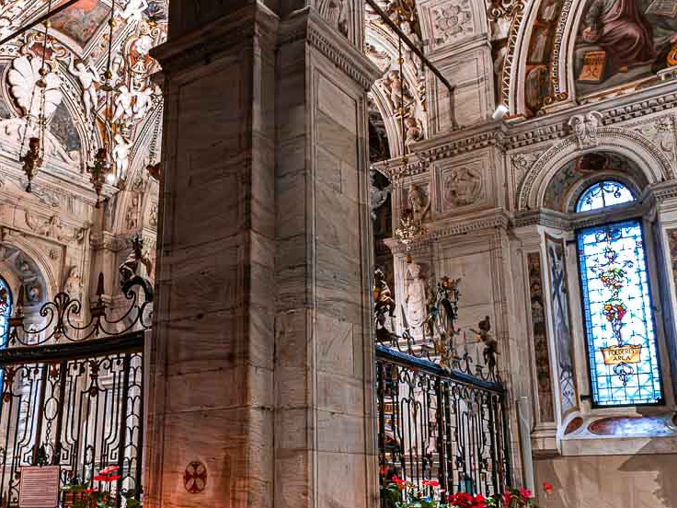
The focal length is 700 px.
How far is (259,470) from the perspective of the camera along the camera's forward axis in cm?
367

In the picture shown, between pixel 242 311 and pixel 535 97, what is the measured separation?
818cm

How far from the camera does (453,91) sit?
36.3 ft

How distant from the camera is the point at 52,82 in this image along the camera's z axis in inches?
584

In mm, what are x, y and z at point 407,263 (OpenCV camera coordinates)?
(1062, 159, 11004)

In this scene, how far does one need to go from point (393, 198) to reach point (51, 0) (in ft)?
24.9

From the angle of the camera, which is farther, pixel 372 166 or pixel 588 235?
pixel 372 166

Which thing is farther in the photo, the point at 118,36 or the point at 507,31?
the point at 118,36

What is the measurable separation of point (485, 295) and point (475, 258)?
1.95ft

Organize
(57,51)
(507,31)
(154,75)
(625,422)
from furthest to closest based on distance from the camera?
(57,51), (507,31), (625,422), (154,75)

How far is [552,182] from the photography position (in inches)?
409

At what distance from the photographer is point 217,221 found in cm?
419

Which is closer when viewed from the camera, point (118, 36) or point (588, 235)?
point (588, 235)

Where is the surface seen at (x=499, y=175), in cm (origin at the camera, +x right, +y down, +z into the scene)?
(234, -114, 1045)

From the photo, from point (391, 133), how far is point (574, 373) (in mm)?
5535

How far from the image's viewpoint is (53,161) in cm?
1515

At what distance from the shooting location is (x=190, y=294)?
4.15 metres

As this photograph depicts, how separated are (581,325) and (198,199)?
7.21 meters

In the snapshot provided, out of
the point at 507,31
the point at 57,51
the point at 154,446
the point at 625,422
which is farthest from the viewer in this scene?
the point at 57,51

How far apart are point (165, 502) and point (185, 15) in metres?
3.21

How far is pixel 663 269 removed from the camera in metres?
9.30

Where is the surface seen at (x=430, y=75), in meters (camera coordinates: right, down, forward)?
(1.46, -2.85, 11.42)

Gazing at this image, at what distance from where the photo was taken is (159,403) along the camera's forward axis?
13.4 feet
